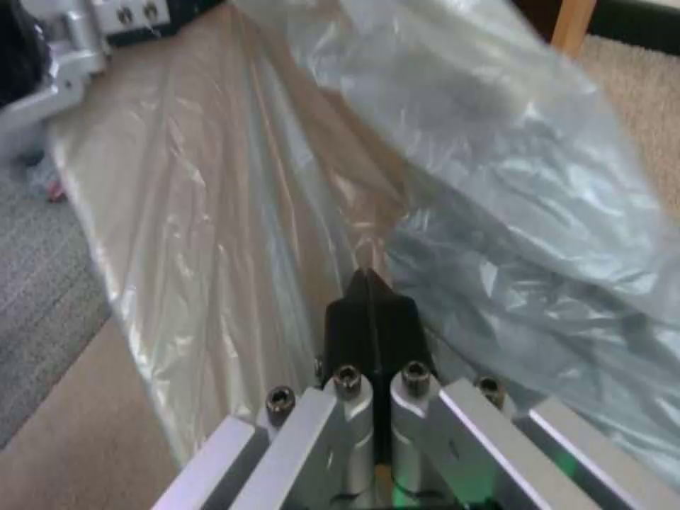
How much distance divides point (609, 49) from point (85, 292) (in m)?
0.903

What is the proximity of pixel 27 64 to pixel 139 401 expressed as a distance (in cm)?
40.2

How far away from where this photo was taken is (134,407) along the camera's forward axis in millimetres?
438

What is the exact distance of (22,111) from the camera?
0.123 meters

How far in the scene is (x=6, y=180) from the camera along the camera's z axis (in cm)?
62.5

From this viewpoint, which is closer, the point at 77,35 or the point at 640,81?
the point at 77,35

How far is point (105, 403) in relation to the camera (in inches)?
17.46

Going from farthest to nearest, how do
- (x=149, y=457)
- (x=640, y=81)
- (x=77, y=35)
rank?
(x=640, y=81), (x=149, y=457), (x=77, y=35)

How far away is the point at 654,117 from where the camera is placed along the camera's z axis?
0.513m

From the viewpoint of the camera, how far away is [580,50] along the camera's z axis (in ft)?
1.952

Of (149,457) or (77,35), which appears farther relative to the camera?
(149,457)

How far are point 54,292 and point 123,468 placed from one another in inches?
9.88

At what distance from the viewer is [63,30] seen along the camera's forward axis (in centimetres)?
12.9

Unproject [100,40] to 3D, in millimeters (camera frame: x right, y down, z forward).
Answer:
(-98, -65, 139)

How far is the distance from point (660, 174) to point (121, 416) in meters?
0.764

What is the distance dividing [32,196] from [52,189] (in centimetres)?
5.6

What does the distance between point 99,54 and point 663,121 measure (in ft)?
2.272

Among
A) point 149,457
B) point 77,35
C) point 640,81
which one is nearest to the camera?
point 77,35

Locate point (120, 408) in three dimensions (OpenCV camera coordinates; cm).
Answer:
(-28.4, 15.0, 43.9)

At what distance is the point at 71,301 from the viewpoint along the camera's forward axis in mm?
505

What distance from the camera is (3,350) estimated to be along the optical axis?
49.2 centimetres

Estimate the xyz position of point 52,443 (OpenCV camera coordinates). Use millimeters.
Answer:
(-371, 183, 436)
